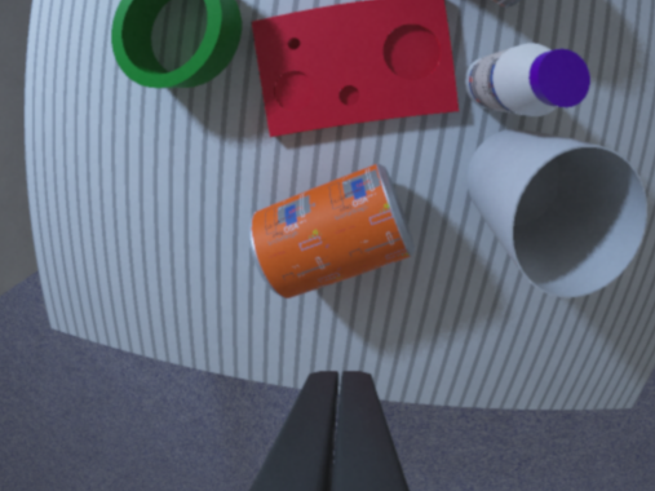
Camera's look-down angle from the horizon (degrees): 68
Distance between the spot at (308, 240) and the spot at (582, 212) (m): 0.207
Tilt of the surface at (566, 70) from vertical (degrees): 90
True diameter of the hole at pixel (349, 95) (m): 0.016
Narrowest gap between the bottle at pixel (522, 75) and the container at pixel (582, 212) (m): 0.015
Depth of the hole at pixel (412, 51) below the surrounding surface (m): 0.005
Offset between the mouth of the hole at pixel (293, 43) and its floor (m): 0.008
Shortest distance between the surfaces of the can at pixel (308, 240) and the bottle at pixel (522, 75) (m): 0.087
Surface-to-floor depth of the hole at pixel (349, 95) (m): 0.005
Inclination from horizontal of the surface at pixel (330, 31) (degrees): 0
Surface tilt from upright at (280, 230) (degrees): 52
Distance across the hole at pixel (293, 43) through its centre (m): 0.010
